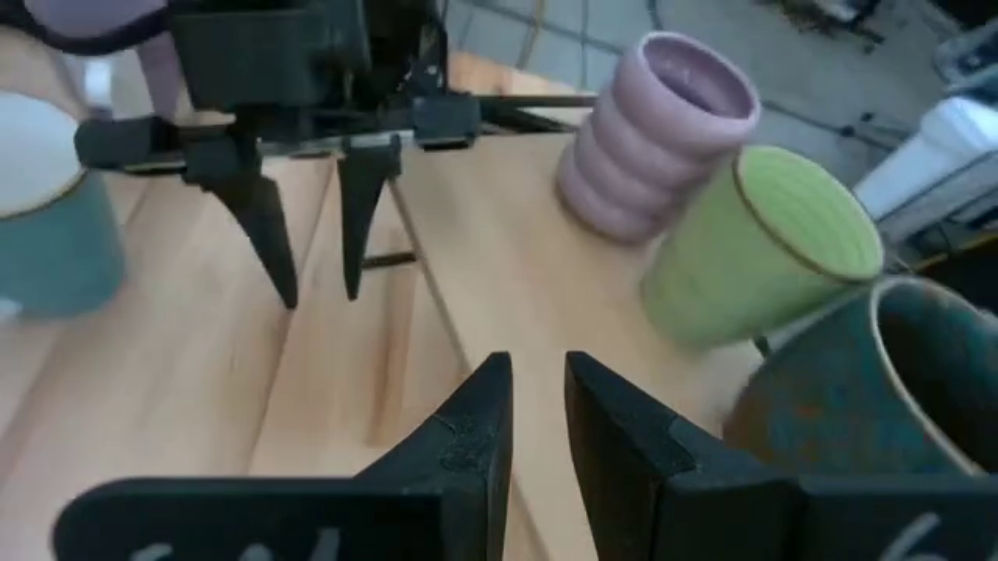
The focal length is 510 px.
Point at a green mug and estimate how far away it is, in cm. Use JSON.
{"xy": [771, 246], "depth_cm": 22.1}
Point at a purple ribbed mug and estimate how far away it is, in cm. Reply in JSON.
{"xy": [674, 119], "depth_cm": 26.0}
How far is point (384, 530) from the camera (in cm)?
3.5
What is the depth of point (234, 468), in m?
0.326
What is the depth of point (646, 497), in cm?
6.3
